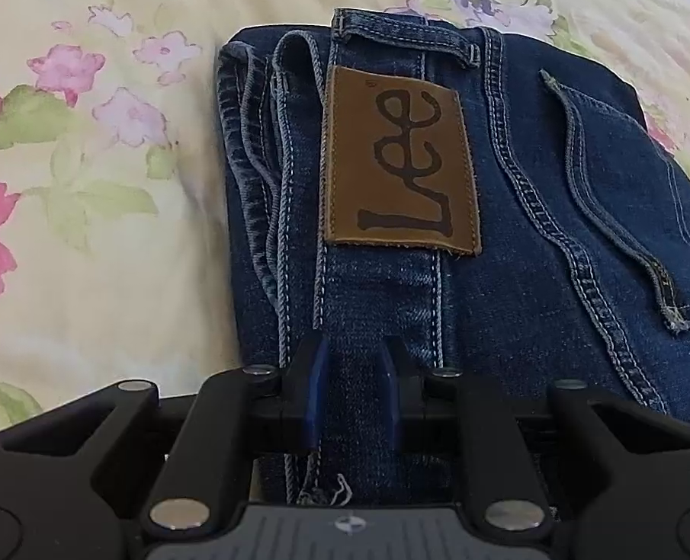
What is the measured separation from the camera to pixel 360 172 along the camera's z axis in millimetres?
186

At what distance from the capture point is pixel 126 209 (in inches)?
6.93

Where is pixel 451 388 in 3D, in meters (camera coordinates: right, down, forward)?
(0.020, 0.020, 0.103)

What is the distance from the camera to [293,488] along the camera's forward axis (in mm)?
133

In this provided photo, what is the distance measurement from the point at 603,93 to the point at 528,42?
52mm

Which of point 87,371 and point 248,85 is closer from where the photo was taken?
point 87,371

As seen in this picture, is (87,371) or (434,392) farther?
(87,371)

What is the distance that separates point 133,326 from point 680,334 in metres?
0.179

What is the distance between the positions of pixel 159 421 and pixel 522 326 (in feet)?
0.380

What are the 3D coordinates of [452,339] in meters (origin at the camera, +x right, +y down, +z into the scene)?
(0.032, 0.018, 0.170)

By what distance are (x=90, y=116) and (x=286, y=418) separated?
0.497 feet

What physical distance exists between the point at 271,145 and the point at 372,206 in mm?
42

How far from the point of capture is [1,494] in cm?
6.0

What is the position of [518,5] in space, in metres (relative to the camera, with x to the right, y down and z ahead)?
(0.130, -0.201, 0.375)

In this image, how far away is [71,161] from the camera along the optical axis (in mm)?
176

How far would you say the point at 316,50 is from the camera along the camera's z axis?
0.205 m

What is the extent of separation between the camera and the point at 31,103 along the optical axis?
182 mm

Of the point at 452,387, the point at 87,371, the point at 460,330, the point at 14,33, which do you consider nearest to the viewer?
the point at 452,387

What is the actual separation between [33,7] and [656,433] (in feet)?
0.891

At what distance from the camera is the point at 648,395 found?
155 mm

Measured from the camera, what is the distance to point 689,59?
0.486m

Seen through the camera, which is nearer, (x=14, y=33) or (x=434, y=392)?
(x=434, y=392)

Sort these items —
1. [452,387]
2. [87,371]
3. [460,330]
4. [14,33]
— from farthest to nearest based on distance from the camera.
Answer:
[14,33] > [460,330] > [87,371] > [452,387]
